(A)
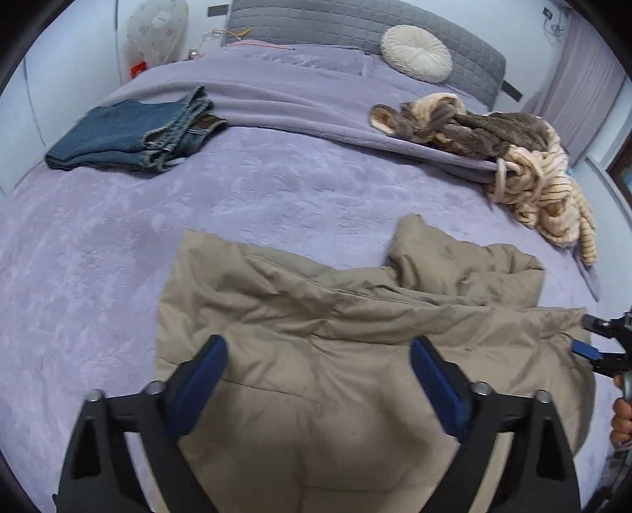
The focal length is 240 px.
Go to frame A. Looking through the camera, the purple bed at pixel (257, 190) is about 302 millimetres away.
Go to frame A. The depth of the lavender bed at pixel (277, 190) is 308 millimetres.
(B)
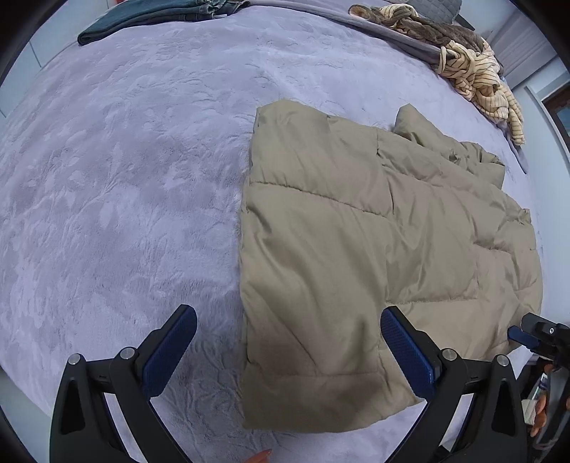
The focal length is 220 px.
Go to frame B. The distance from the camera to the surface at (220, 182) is 187 millimetres.
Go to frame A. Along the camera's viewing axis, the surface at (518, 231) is 421 millimetres out.
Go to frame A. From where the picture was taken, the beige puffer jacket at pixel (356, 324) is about 171 millimetres away.
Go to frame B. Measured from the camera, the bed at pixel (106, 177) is 165 millimetres away.
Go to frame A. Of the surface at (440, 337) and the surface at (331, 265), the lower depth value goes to the surface at (440, 337).
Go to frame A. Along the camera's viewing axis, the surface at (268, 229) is 272 millimetres out.
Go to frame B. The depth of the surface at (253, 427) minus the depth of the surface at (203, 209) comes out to -69 millimetres.
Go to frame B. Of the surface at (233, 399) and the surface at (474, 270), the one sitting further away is the surface at (474, 270).
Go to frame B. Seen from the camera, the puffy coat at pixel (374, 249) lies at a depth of 144 millimetres.
